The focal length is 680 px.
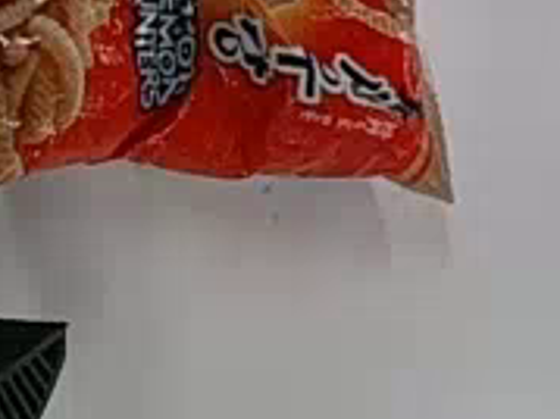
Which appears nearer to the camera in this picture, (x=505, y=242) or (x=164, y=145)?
(x=164, y=145)

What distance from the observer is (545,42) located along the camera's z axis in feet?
1.287

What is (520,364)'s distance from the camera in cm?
31.1

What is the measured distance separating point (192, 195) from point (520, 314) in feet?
0.542

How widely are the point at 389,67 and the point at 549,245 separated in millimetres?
147

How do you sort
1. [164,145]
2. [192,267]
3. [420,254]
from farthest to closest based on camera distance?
[420,254] > [192,267] > [164,145]

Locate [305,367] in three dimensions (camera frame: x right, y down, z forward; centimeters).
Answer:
(1.0, 6.0, 26.8)

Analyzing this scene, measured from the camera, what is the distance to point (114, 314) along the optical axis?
9.63 inches

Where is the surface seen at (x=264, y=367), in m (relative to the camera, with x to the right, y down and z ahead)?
(-0.005, 0.058, 0.261)

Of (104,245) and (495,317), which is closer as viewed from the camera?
(104,245)

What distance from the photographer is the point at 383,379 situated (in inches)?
11.01

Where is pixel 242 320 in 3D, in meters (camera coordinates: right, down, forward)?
(-0.014, 0.041, 0.263)

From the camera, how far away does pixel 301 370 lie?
0.266 m

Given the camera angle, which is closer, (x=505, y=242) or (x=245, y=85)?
(x=245, y=85)

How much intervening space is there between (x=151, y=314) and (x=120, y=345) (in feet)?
0.050

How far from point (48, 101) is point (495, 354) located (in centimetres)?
22.0

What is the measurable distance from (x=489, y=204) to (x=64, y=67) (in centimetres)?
21.9

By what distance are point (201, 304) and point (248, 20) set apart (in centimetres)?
10.6

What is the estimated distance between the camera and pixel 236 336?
260 mm

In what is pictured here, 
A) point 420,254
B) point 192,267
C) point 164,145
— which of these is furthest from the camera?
point 420,254

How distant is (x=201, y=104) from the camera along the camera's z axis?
22.9 centimetres

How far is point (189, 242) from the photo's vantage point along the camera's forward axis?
0.263m

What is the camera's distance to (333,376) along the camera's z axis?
0.271 metres
